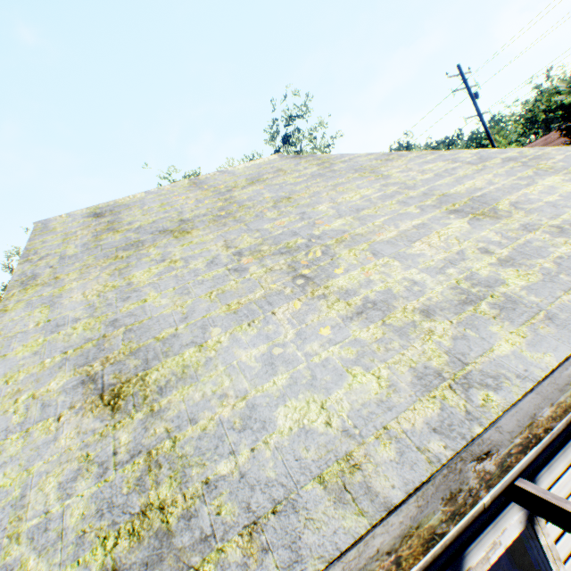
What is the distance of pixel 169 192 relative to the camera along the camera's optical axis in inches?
245

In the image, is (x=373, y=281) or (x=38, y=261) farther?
(x=38, y=261)

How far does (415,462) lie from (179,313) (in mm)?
2360

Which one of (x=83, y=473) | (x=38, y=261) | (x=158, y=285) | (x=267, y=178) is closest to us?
(x=83, y=473)

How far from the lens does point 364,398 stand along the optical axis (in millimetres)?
1966

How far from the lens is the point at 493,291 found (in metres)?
2.61

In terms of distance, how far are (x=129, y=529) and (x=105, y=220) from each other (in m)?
5.21

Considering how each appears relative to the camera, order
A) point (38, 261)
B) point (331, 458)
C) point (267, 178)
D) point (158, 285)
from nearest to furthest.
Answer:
point (331, 458)
point (158, 285)
point (38, 261)
point (267, 178)

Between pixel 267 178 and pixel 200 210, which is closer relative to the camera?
pixel 200 210

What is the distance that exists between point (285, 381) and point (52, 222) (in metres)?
6.12

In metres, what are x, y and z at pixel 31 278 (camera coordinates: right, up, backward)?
(-3.50, 0.09, -3.93)

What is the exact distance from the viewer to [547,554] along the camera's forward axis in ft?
6.79

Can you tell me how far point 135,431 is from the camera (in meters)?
1.99

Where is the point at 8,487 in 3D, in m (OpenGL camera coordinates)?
(-1.75, -1.28, -1.80)

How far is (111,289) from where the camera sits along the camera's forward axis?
3.46 meters

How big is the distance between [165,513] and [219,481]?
31cm

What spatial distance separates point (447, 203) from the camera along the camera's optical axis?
4.10m

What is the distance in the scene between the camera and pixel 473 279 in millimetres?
2770

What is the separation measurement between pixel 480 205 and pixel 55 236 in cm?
683

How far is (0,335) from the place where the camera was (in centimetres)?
303

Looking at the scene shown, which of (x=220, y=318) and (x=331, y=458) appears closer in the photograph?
(x=331, y=458)

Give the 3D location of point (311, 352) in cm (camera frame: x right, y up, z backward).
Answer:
(21, -55, -233)

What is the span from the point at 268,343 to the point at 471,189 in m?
4.06
